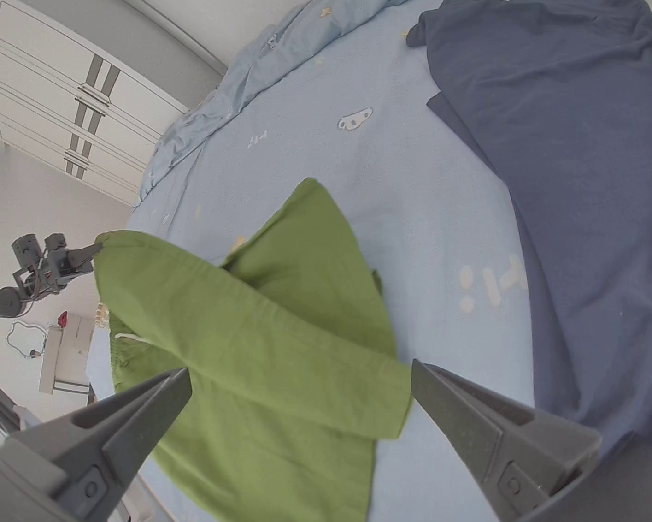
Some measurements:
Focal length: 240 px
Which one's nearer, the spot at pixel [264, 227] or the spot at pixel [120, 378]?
The spot at pixel [264, 227]
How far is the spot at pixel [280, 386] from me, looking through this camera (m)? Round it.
0.16m
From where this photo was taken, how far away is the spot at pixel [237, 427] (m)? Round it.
0.21m
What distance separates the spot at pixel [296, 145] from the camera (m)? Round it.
0.34m
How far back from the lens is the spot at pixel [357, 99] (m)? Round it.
0.30m
